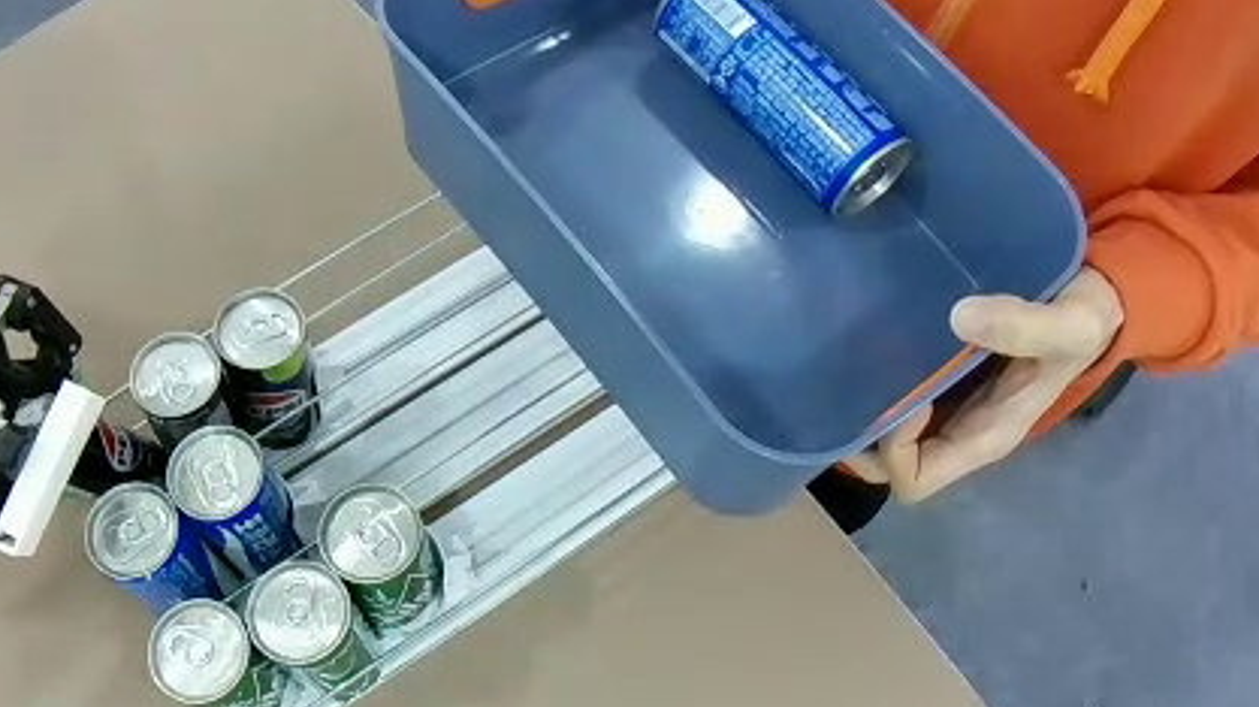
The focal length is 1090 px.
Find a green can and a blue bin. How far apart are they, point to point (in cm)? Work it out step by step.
Green can: pixel (203, 657), depth ~ 51.1 cm
Blue bin: pixel (759, 333), depth ~ 49.1 cm
Gap in the image plane ~ 30.6 cm
Depth gap = 51.1 - 49.1 = 2.0 cm
Distance = sqrt(gap in the image plane**2 + depth gap**2) = sqrt(30.6**2 + 2.0**2) = 30.7 cm
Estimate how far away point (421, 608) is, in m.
0.603
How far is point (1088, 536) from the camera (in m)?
1.598
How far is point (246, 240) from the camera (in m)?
0.758
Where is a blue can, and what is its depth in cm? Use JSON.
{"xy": [792, 98], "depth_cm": 46.7}
